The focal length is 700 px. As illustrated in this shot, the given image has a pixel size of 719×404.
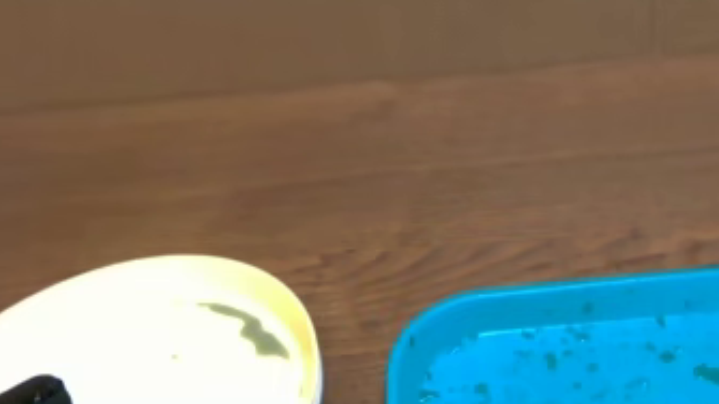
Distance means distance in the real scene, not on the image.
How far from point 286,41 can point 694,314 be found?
1.376ft

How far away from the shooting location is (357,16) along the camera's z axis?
1.966ft

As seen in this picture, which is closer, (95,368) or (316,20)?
(95,368)

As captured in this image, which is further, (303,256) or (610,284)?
(303,256)

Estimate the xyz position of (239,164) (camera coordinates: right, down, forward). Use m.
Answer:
(-0.088, -0.028, 0.526)

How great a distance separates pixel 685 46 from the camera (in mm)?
579

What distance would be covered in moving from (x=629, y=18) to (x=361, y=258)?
0.34 meters

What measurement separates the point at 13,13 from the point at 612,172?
529 millimetres

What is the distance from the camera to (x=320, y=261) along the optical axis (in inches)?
16.18

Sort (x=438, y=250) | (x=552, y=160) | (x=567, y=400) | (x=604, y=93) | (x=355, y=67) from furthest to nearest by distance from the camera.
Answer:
(x=355, y=67) → (x=604, y=93) → (x=552, y=160) → (x=438, y=250) → (x=567, y=400)

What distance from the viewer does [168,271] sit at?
36.9 cm

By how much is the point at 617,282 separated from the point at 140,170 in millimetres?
361

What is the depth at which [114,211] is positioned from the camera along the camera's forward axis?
1.624 ft

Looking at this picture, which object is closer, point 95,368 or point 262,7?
point 95,368

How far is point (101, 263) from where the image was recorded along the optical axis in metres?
0.44

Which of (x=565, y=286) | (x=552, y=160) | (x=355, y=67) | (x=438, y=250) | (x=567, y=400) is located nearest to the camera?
(x=567, y=400)

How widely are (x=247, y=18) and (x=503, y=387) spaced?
42.1 centimetres

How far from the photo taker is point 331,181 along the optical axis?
1.591ft

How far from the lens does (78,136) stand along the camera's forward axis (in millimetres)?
609

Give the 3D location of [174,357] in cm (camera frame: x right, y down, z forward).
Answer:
(-8.9, 7.5, 34.9)

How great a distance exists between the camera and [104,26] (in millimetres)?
631

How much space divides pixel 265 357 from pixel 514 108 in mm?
301

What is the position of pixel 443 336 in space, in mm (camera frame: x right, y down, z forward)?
(40, 63, 329)
